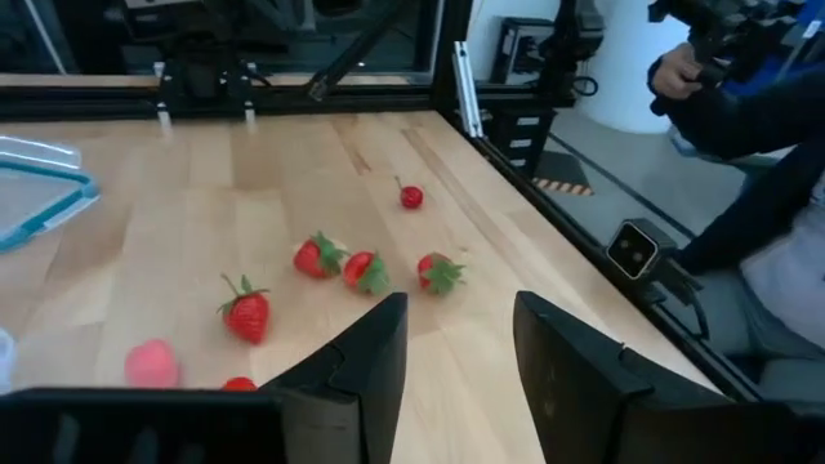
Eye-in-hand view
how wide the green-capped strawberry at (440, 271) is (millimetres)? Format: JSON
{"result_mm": 34}
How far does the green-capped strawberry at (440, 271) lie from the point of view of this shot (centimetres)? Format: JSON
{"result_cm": 34.5}
